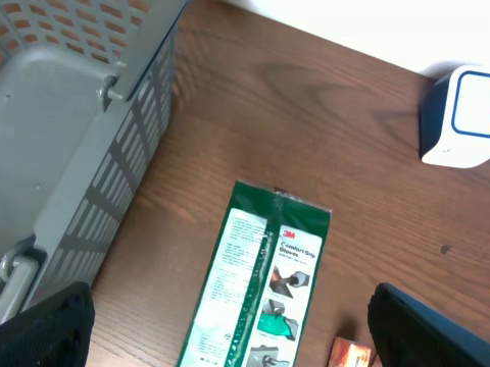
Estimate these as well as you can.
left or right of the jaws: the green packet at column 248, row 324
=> right
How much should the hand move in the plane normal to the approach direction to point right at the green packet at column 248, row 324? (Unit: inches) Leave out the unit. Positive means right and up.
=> [0.9, -10.2]
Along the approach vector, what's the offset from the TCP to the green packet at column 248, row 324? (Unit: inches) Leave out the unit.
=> 8.5
